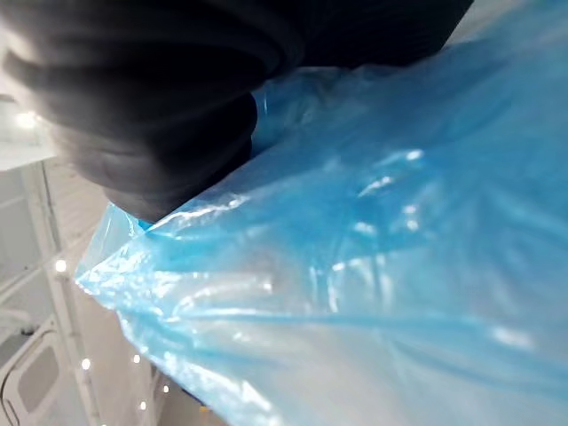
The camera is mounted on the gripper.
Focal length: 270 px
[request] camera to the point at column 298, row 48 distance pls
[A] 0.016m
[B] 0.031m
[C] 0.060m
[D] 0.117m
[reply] [C]
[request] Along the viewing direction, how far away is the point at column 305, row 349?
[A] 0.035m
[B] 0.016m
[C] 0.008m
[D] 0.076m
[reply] [D]
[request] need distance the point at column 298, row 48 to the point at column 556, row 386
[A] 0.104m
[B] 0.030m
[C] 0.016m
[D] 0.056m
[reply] [A]
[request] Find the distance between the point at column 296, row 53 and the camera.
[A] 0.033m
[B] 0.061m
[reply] [B]
